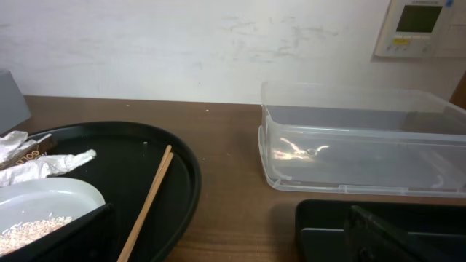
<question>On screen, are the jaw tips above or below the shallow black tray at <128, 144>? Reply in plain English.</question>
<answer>The jaw tips appear below the shallow black tray at <128, 144> in the 2D image.</answer>
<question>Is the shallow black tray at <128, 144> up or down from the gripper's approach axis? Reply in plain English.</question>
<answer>The gripper should go down.</answer>
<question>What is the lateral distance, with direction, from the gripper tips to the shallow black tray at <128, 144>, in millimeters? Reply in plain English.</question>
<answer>About 189mm to the left.</answer>
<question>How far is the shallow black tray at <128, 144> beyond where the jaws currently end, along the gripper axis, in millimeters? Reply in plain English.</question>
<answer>Close to 307mm.</answer>
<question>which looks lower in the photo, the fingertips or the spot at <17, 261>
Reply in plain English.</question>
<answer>In the photo, the spot at <17, 261> appears lower than the fingertips.</answer>
